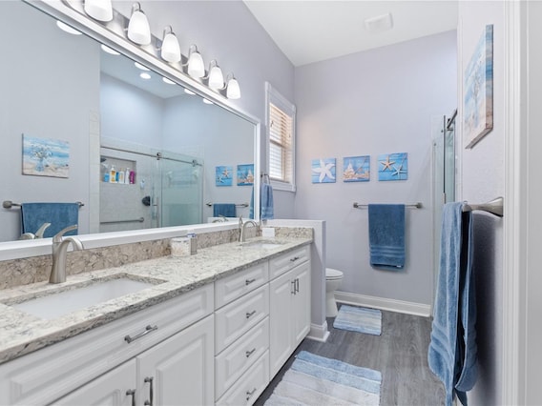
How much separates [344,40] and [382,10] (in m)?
0.51

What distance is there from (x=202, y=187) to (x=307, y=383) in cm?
152

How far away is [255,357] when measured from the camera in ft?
4.77

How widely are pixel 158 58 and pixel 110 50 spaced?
0.86 feet

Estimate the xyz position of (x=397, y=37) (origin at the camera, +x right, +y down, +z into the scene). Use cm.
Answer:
(131, -172, 279)

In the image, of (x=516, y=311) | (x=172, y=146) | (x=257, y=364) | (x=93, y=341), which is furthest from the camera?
(x=172, y=146)

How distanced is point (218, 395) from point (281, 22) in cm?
294

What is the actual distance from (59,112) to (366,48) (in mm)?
2989

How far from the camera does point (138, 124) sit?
1566mm

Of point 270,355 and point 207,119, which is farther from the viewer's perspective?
point 207,119

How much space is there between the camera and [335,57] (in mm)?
3160

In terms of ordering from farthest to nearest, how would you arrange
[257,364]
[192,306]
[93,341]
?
[257,364]
[192,306]
[93,341]

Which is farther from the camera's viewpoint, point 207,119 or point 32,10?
point 207,119

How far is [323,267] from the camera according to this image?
230cm

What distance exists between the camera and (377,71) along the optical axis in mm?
2972

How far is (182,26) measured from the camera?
1.70m

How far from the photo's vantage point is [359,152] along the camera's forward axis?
3.04 metres

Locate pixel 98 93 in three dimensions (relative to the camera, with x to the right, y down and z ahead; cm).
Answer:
(-85, -54, 133)

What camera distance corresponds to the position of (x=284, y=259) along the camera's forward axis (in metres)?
1.80

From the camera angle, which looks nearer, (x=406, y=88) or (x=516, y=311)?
(x=516, y=311)

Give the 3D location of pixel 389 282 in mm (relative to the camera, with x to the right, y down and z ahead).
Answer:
(1281, 858, 2893)

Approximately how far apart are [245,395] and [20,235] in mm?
1242

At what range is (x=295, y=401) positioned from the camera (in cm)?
154
